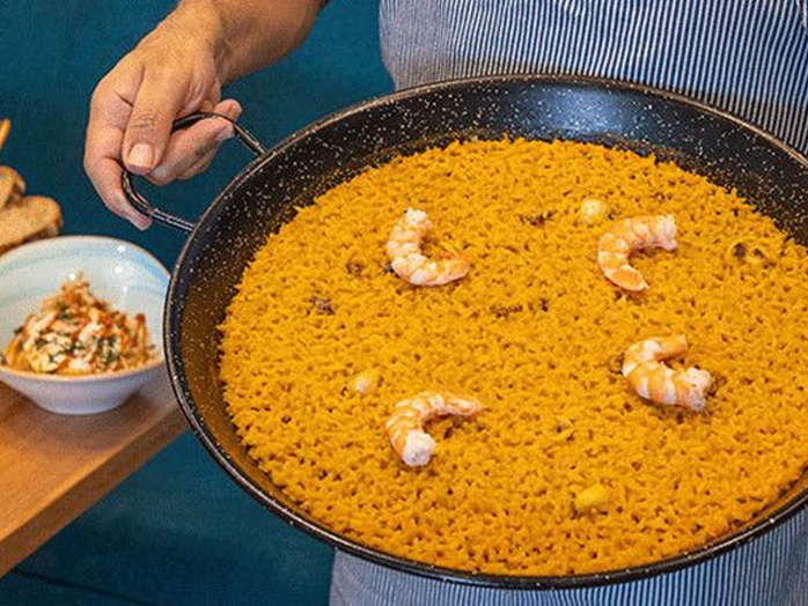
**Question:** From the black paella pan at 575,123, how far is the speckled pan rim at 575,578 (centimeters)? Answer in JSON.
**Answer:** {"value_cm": 42.3}

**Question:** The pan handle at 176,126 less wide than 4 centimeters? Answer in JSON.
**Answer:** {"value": false}

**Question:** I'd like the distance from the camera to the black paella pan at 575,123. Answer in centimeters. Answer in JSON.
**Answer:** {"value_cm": 139.6}

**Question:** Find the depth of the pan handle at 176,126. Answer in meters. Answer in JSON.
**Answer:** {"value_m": 1.393}

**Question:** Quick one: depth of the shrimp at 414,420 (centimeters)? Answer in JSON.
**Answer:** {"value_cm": 117.4}

